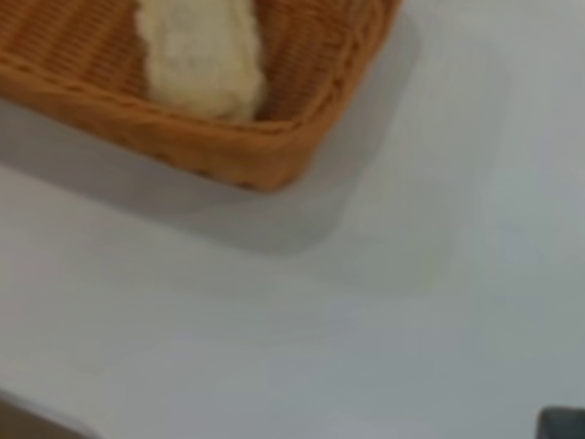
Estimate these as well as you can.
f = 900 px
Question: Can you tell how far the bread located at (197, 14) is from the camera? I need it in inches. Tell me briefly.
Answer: The bread located at (197, 14) is at a depth of 19.1in.

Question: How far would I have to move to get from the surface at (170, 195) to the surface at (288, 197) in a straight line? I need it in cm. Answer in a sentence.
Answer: Taking depth into account, the surface at (170, 195) and the surface at (288, 197) are 6.3cm apart.

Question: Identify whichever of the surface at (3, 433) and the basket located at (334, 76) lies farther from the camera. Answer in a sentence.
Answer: In this photo, of the surface at (3, 433) and the basket located at (334, 76), the more distant one is the surface at (3, 433).

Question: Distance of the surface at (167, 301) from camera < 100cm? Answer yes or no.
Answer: yes

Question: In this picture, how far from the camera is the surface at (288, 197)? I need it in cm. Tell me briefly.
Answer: The surface at (288, 197) is at a depth of 49.2cm.

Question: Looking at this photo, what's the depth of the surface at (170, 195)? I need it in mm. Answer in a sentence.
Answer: Along the camera's viewing axis, the surface at (170, 195) is 491mm out.

